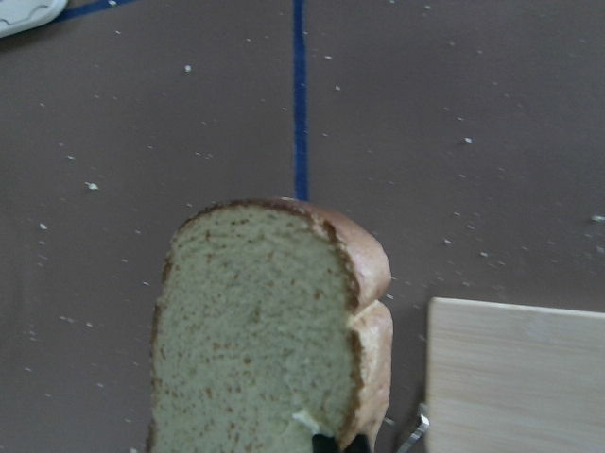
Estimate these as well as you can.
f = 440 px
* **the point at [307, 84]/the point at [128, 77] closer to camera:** the point at [307, 84]
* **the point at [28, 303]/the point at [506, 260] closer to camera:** the point at [506, 260]
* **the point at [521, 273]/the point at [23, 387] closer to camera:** the point at [521, 273]
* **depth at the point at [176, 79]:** 34.8 centimetres
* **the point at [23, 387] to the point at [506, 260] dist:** 40.6 centimetres
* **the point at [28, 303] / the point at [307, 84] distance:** 31.0 centimetres
